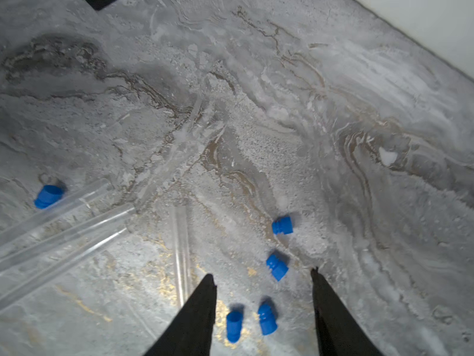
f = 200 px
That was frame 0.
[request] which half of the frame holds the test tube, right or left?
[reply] left
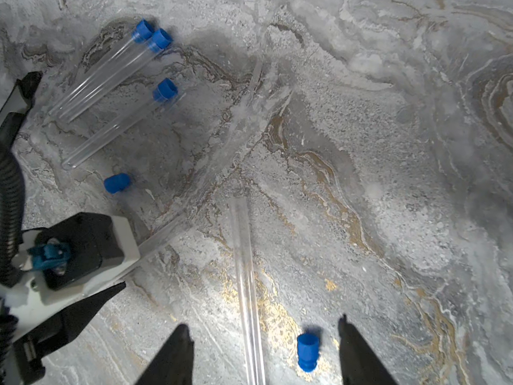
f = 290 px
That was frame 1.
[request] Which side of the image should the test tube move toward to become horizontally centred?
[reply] right
